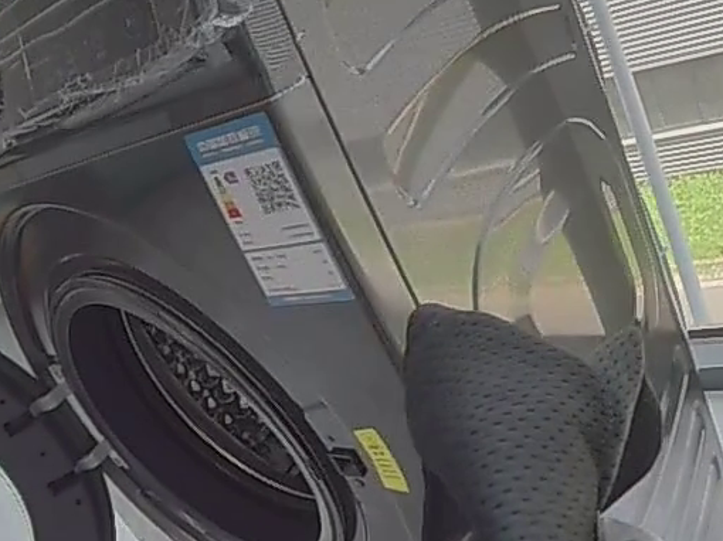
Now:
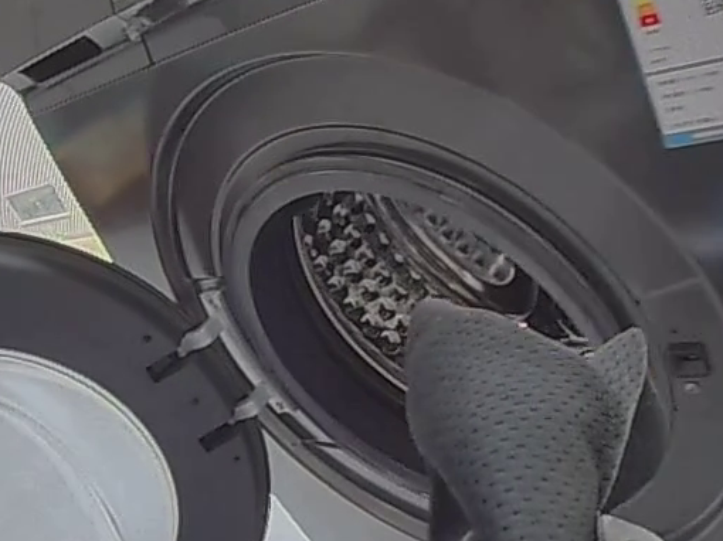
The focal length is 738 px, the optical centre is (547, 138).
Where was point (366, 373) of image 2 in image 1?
[186, 434]
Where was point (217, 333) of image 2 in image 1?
[64, 397]
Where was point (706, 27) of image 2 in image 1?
[269, 222]
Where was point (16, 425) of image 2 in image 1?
out of view
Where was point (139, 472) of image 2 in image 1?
out of view
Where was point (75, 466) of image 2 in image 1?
out of view
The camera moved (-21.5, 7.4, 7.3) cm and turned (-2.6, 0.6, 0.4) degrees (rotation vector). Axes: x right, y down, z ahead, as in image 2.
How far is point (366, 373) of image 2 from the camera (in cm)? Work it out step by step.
In image 1: (186, 434)
Lens distortion: too large to triangulate
Estimated depth ≈ 61.4 cm
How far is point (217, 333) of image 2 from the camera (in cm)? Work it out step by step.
In image 1: (64, 397)
Lens distortion: too large to triangulate
Estimated depth ≈ 55.6 cm
